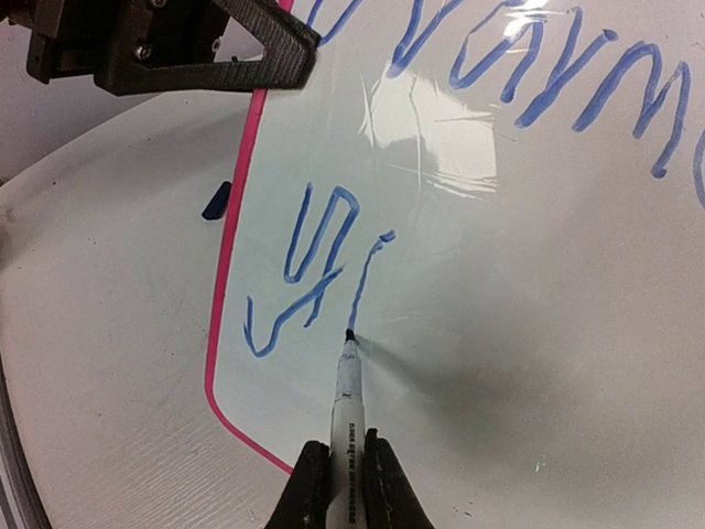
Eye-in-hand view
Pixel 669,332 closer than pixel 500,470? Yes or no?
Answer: Yes
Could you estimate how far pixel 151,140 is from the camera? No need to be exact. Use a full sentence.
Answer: The camera is separated from pixel 151,140 by 396 mm.
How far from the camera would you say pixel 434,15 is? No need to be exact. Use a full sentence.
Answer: The range from the camera to pixel 434,15 is 95 mm.
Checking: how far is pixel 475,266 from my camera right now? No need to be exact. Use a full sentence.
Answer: The depth of pixel 475,266 is 113 mm.
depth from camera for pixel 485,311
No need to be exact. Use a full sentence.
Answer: Seen from the camera, pixel 485,311 lies at a depth of 115 mm.
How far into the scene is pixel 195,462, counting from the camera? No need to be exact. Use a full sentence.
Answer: Pixel 195,462 sits 210 mm from the camera.
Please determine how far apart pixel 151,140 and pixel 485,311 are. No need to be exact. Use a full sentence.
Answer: A string stretched from pixel 151,140 to pixel 485,311 would measure 424 mm.
